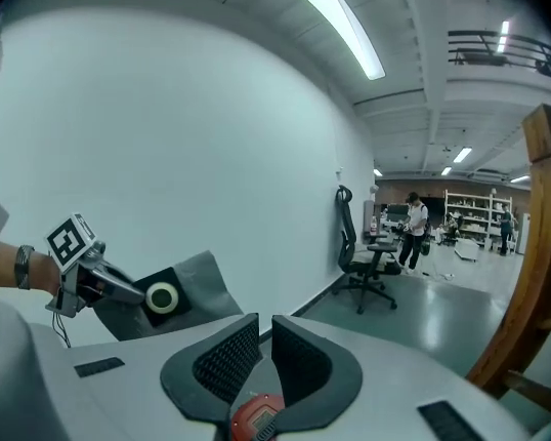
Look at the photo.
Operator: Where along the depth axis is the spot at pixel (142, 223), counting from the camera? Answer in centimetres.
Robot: approx. 47.4 cm
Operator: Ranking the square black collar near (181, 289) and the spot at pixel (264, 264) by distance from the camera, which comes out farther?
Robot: the spot at pixel (264, 264)
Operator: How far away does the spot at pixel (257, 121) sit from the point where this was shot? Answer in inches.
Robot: approx. 33.0 in
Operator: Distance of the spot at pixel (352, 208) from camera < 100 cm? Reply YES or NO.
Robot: NO
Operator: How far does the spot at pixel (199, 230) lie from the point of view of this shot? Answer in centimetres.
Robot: approx. 63.9 cm
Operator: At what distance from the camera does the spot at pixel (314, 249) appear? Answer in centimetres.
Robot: approx. 131.0 cm
